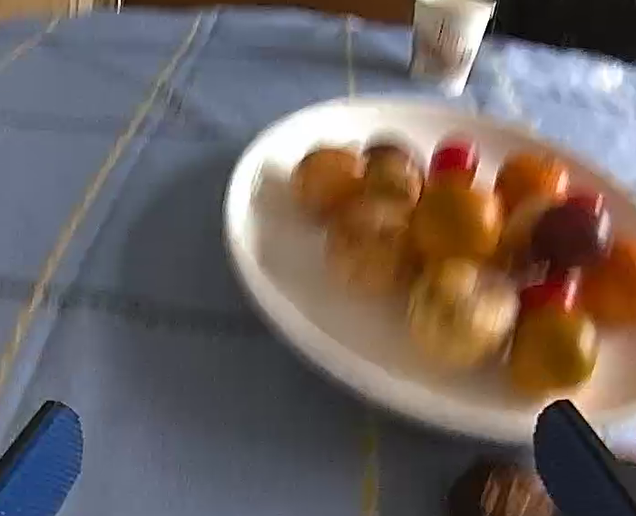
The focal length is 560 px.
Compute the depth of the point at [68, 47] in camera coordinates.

0.472 m, roughly.

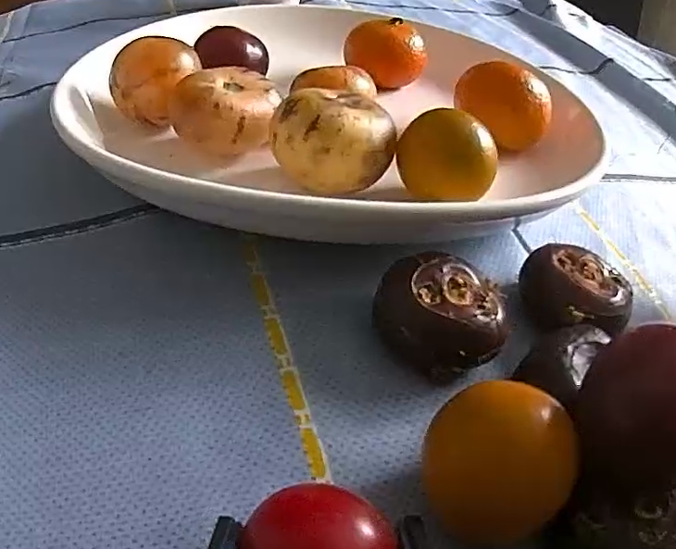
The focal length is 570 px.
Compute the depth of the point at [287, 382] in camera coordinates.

0.160 m, roughly.

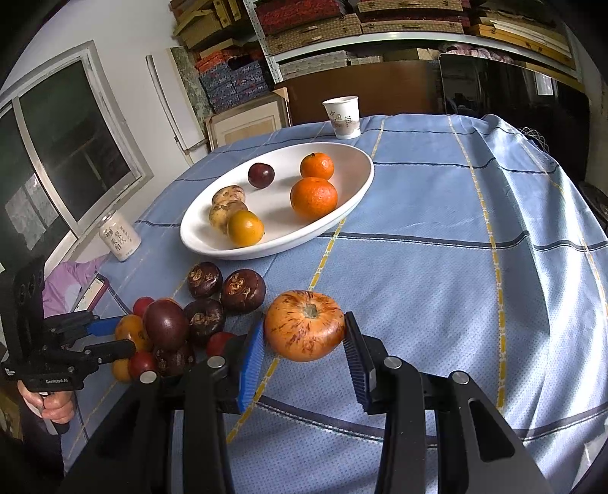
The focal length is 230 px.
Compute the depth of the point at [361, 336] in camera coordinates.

0.097 m, roughly.

